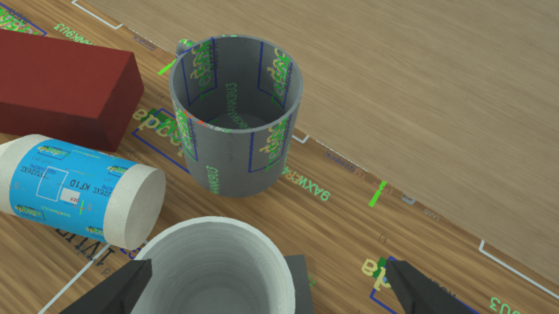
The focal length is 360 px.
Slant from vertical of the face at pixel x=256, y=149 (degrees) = 0
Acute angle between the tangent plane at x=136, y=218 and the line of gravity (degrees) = 0
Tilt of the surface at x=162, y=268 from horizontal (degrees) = 83
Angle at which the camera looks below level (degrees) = 57
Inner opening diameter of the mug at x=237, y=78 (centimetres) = 8.9
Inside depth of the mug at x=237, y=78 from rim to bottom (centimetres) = 9.3
